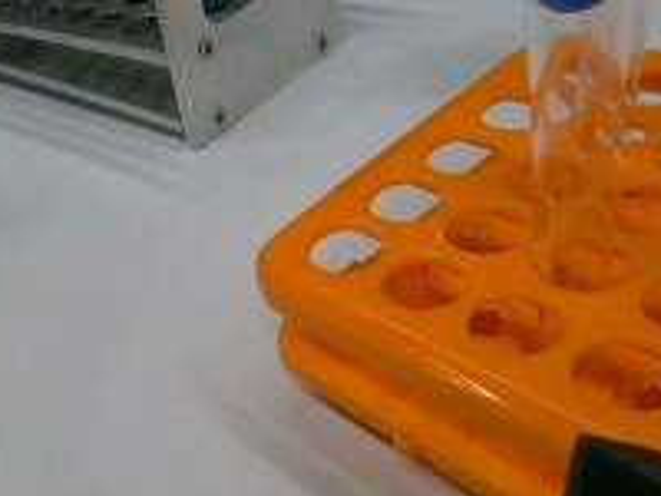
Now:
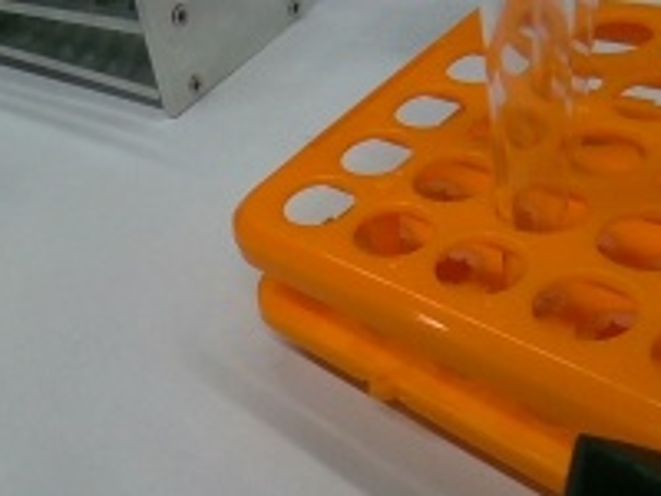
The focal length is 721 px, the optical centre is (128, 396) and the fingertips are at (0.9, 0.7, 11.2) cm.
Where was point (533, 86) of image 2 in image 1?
[576, 135]
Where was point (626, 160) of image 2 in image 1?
out of view
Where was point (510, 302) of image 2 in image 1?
[548, 364]
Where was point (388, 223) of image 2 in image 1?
[418, 273]
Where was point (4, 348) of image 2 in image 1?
[14, 381]
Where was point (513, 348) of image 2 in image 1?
[545, 410]
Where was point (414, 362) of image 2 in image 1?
[440, 418]
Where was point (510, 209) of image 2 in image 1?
[549, 265]
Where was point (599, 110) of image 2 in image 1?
[644, 164]
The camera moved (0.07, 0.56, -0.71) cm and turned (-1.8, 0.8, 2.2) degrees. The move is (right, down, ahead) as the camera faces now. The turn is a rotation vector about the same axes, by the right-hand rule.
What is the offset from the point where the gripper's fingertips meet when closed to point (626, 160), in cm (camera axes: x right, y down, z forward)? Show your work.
Match in image 1: out of view, so can't triangulate
Estimated depth ≈ 16.2 cm
Right of the camera = (x - centre x) * depth / focal length = (626 - 128) * 16.2 / 721 = 11.2 cm
Down from the camera = (y - centre y) * depth / focal length = (160 - 396) * 16.2 / 721 = -5.3 cm
From the fingertips = (right, down, depth) - fingertips = (11.2, -5.3, 16.2) - (0.9, 0.7, 11.2) = (10.3, -6.0, 5.0) cm
If I closed now, would that point be between the fingertips? no
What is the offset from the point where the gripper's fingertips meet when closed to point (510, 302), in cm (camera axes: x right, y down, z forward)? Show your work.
Match in image 1: (548, 364)
Lens distortion: small
With the camera's turn undone = (548, 364) rotated by (1.8, -0.8, -2.2) degrees = (534, 326)
Shift in x = 534 - 510 = 24 px
Pixels from centre = 534 - 128 = 406 px
Depth = (focal length * move right - pixels from centre * move ahead) / shift = (721 * 0.07 - 406 * (-0.71)) / 24 = (50.47 - (-288.26)) / 24 = 338.73 / 24 = 14.1 cm
Right of the camera = (x - centre x) * depth / focal length = (510 - 128) * 14.1 / 721 = 7.5 cm
Down from the camera = (y - centre y) * depth / focal length = (302 - 396) * 14.1 / 721 = -1.8 cm
From the fingertips = (right, down, depth) - fingertips = (7.5, -1.8, 14.1) - (0.9, 0.7, 11.2) = (6.6, -2.5, 2.9) cm
If I closed now, would that point be between the fingertips? no
